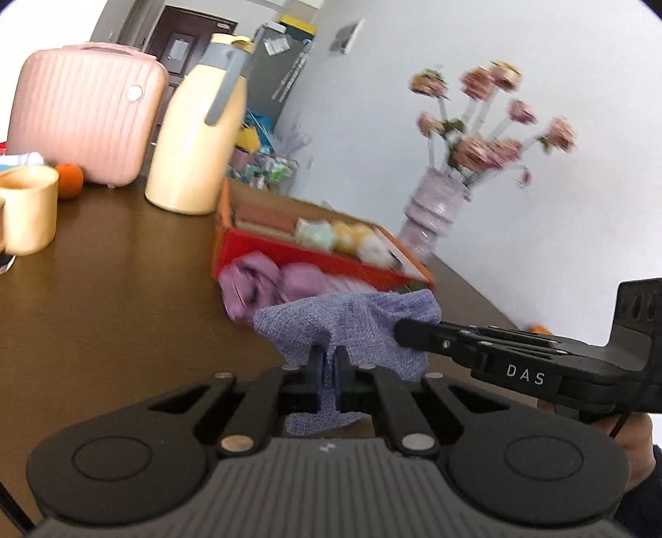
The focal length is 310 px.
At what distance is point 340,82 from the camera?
1795 mm

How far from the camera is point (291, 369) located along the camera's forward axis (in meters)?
0.10

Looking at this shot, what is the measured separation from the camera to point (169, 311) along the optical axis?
0.896 feet

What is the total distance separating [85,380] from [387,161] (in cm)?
135.2

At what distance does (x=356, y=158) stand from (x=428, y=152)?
0.51 metres

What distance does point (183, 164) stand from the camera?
42.6 centimetres

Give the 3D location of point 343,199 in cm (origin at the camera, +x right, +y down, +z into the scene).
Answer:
(7.0, -40.3, 156.2)

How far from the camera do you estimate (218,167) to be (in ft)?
1.54

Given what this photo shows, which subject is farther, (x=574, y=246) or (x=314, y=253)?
(x=574, y=246)

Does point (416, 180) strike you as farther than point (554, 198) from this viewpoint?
Yes

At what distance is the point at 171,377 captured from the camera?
0.698ft

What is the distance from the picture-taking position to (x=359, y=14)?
5.666 ft

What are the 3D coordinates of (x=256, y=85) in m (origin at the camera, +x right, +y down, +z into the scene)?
(-0.707, -1.852, 2.500)

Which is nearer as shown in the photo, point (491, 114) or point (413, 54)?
point (491, 114)

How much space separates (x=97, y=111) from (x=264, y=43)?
9.025ft

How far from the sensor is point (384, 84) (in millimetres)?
1381

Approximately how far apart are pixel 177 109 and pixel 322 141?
1625 millimetres

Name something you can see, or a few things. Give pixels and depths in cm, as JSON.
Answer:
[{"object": "purple cloth", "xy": [348, 327], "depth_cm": 16.7}, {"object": "table", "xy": [104, 282], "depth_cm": 25.8}]
